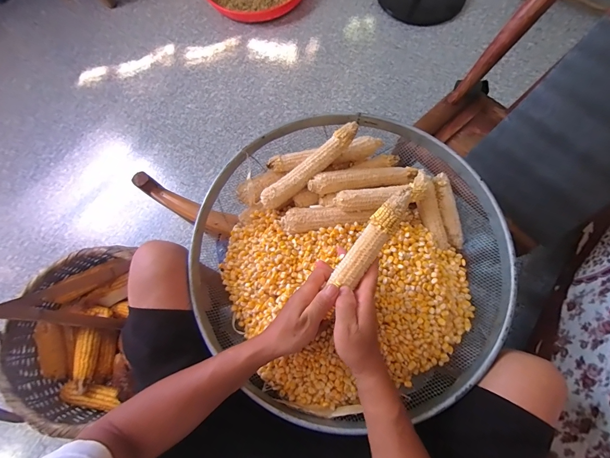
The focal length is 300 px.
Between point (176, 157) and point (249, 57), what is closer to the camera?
point (176, 157)

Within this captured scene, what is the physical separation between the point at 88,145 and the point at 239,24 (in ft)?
2.522

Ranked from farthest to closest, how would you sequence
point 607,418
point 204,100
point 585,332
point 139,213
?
point 204,100
point 139,213
point 585,332
point 607,418

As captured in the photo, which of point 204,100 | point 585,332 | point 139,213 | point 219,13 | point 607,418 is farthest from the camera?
point 219,13

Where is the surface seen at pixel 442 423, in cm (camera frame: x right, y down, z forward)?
(18.2, 25.7, 39.7)

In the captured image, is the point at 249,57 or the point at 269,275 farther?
the point at 249,57

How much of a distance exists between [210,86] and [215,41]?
234 millimetres

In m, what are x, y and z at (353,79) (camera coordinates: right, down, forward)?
(0.184, -0.570, 1.145)

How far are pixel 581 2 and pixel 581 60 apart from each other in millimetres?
1009

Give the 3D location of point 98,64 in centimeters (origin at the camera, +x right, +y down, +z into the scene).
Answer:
(-83.1, -66.1, 121.3)

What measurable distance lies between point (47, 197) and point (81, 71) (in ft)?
1.859

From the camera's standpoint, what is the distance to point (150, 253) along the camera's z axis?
18.55 inches

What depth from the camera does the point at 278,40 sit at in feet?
4.023

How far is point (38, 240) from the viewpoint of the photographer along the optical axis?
3.174ft

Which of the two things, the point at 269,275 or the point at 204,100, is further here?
the point at 204,100

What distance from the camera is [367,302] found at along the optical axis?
389mm

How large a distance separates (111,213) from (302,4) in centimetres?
113.8

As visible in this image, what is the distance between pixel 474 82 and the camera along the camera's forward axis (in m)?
0.673

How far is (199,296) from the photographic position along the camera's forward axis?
486mm

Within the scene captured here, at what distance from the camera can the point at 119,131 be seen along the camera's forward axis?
1107mm

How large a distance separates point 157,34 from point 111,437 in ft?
4.822

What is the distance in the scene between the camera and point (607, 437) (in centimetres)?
44.0

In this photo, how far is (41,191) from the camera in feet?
3.357
